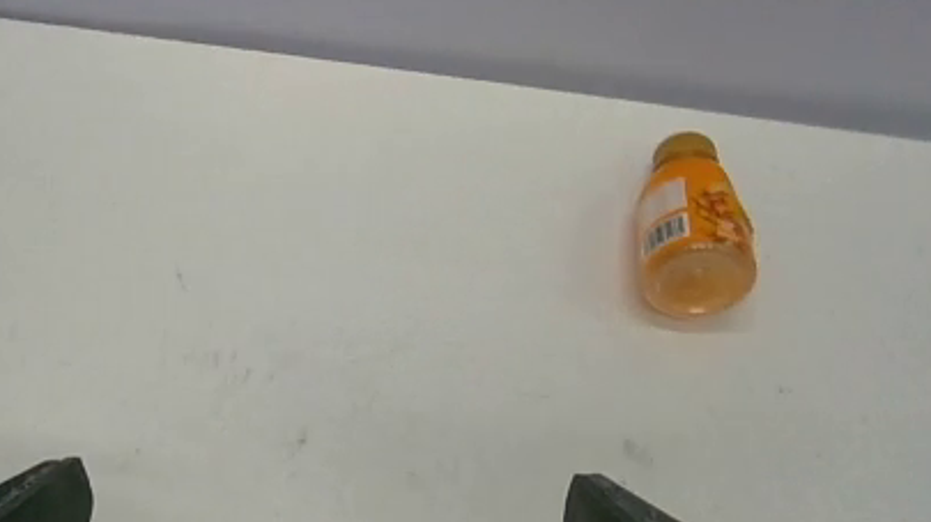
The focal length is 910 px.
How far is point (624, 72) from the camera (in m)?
0.609
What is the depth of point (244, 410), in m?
0.535
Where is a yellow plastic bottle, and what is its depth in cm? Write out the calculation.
Position in the image: (695, 235)
Opposite edges: (638, 227), (749, 220)
Size in pixels = √((749 − 638)² + (227 − 220)²) = 111 px
Real size ≈ 6.0 cm
Depth = focal length × real size / size in pixels = 910 × 6.0 / 111 = 49.2 cm
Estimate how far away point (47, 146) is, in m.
0.609
